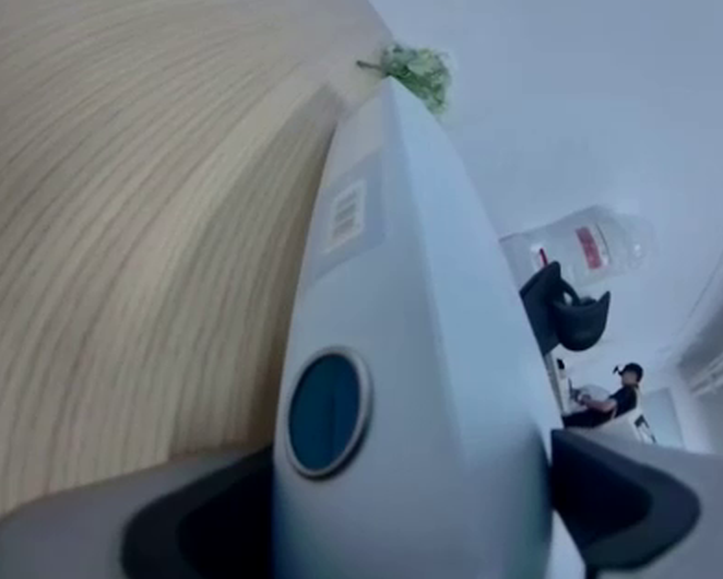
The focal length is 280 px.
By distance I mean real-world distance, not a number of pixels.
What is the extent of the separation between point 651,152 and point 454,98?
0.812 metres

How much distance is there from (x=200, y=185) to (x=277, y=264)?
0.048 m

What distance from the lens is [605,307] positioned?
58.7cm

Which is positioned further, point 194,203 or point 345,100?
point 345,100

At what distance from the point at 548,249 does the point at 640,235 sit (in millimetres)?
409

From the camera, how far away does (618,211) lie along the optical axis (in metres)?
0.896

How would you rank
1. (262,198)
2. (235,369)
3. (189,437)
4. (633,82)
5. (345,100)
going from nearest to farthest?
(189,437) → (235,369) → (262,198) → (345,100) → (633,82)

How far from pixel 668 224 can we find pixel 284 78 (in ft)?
5.647

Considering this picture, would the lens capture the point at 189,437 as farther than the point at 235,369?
No

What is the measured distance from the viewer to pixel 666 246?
97.3 centimetres

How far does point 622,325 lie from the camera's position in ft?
5.665

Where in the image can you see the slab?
[406,386]

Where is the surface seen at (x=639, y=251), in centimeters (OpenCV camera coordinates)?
(110.9, -17.4, 78.8)

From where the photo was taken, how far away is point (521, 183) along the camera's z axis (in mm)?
909

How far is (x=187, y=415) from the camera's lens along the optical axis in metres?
0.079

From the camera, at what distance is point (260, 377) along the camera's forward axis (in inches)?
4.18

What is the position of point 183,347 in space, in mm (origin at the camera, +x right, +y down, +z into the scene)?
(-59, 18, 86)

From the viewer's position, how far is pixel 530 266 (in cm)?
101.3
